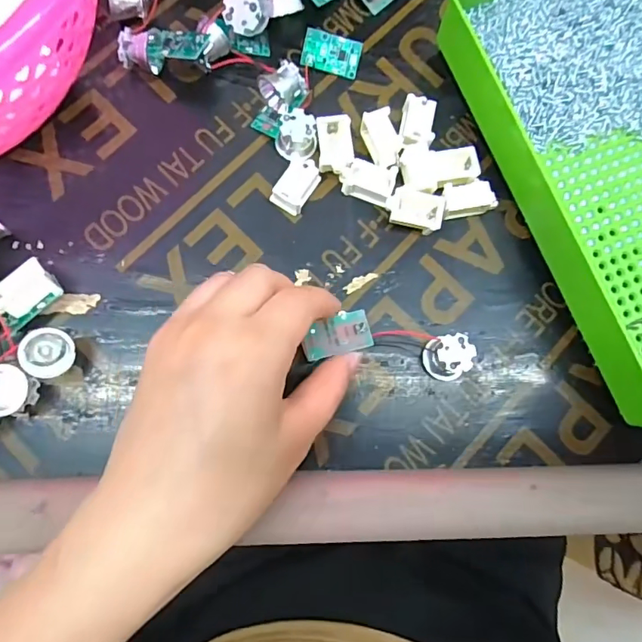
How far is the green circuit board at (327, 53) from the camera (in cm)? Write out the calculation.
Edge pixels: (302, 45), (359, 61)
True span ≈ 3.4 cm
Apparent span = √((359 − 302)² + (61 − 45)²) = 59 px
Focal length ≈ 480 px
Distance = focal length × true span / apparent span = 480 × 3.4 / 59 = 27.7 cm
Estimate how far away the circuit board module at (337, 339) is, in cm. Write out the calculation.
Edge pixels: (301, 344), (369, 327)
True span ≈ 3.5 cm
Apparent span = √((369 − 301)² + (344 − 327)²) = 70 px
Distance = focal length × true span / apparent span = 480 × 3.5 / 70 = 24.0 cm
